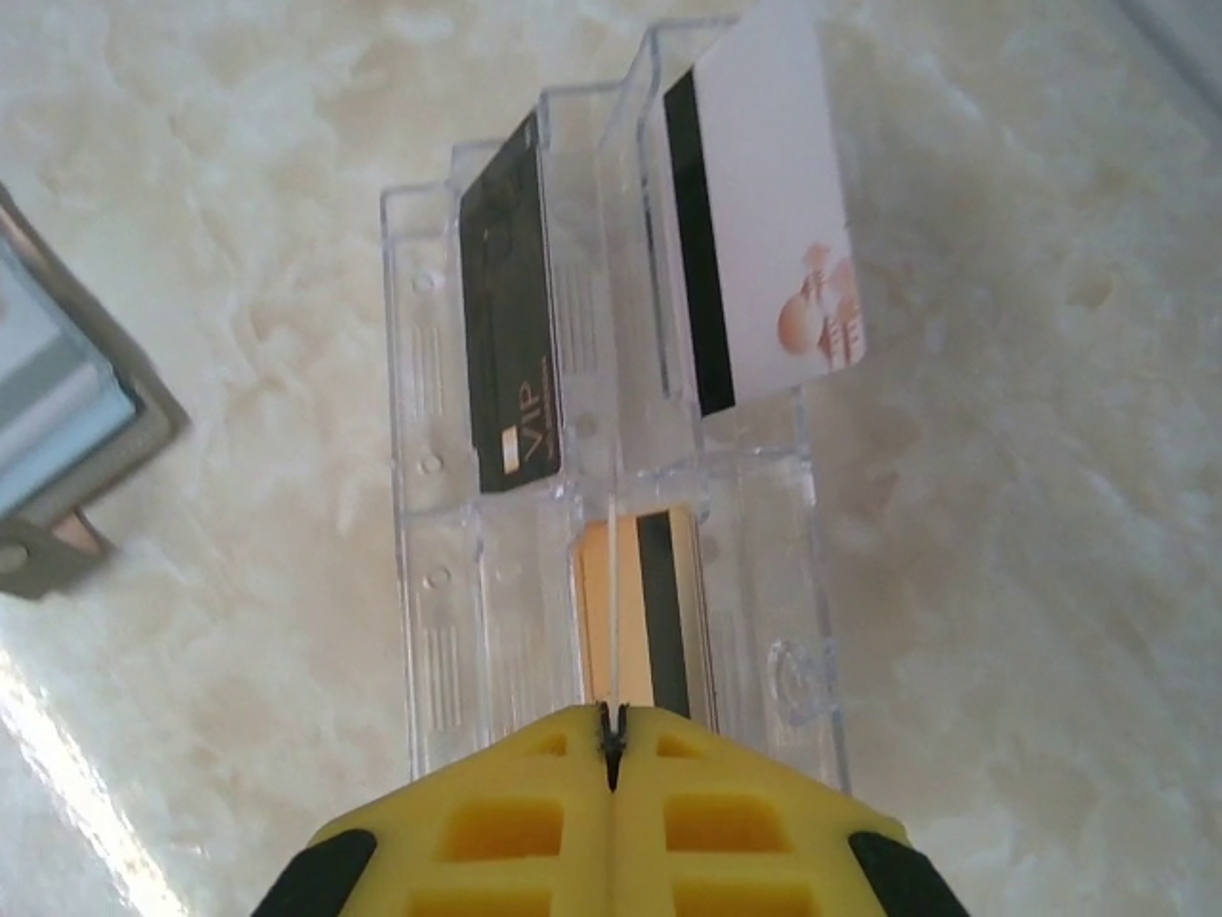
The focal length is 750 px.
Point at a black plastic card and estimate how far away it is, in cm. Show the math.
Location: (506, 306)
Edges: (494, 154), (520, 486)
Span in pixels = sqrt((520 - 494)**2 + (486 - 154)**2) = 333 px
True span ~ 9.0 cm
Depth = focal length * true span / span in pixels = 750 * 9.0 / 333 = 20.3 cm
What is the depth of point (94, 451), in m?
0.229
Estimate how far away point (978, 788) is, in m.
0.242
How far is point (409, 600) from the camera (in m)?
0.237
